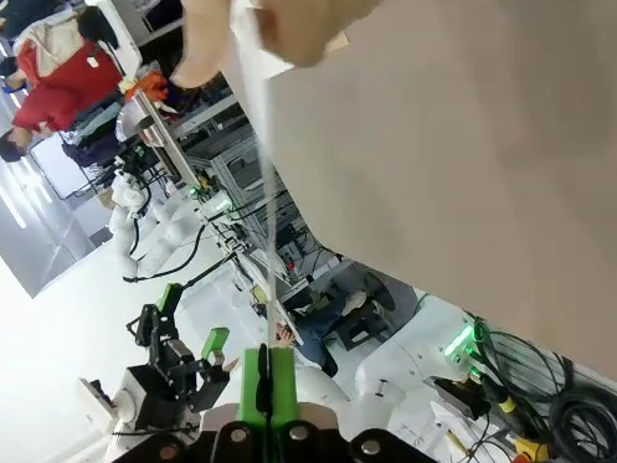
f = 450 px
Operator: Let me know the depth of the point at (25, 276). (in feet) Return JSON.
Robot: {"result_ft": 11.3}
Operator: Find the distance between the point at (344, 320) and the point at (466, 449). (in feet) Return JSON.
Robot: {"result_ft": 9.0}
Operator: For this image, determine the depth of the point at (11, 210). (in feet) Return JSON.
Robot: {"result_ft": 12.6}
Operator: From the camera's viewpoint, is the point at (452, 211) closer in than the point at (561, 211)? Return JSON.
Robot: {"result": false}
Operator: Depth to the point at (76, 351), please. (in feet) Return JSON.
Robot: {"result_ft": 10.5}
Operator: whats closer to the camera the point at (344, 320) or the point at (466, 449)
Return JSON.
Robot: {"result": "point at (466, 449)"}
